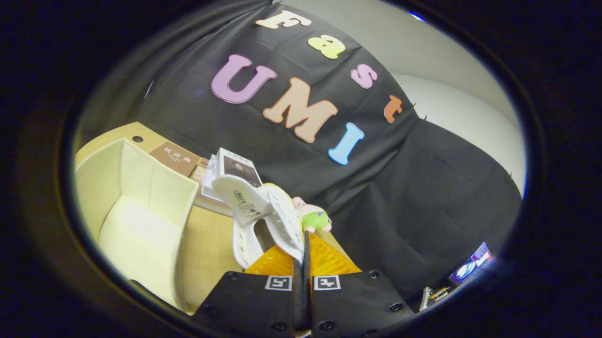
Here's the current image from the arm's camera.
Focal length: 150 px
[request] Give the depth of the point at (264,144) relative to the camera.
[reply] roughly 0.815 m
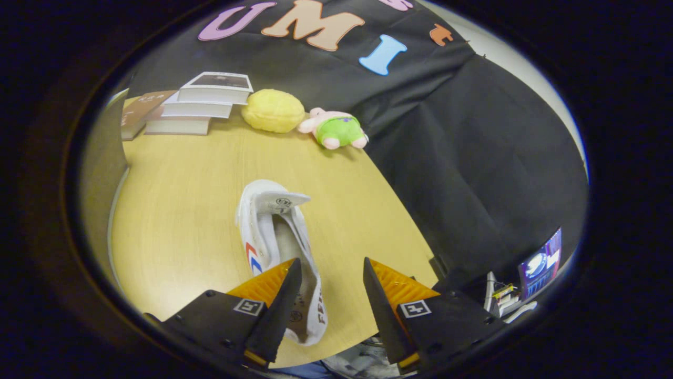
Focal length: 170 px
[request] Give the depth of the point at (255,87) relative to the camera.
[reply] roughly 0.517 m
